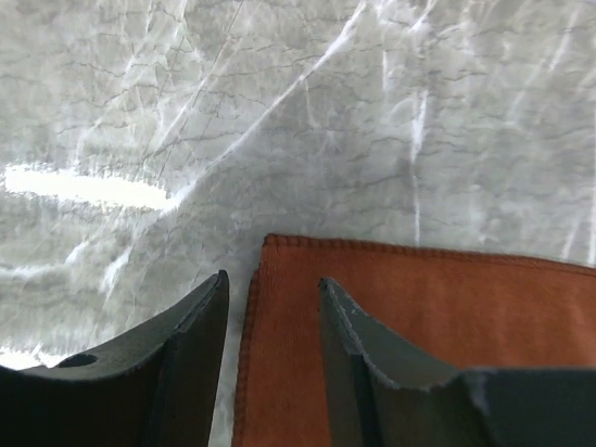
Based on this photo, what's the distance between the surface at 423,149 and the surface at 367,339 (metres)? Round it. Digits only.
0.13

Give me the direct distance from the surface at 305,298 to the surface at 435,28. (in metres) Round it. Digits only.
0.13

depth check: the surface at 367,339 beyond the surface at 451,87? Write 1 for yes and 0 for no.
0

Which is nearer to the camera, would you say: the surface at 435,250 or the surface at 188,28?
surface at 188,28

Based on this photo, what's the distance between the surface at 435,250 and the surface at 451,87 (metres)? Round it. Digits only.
0.07

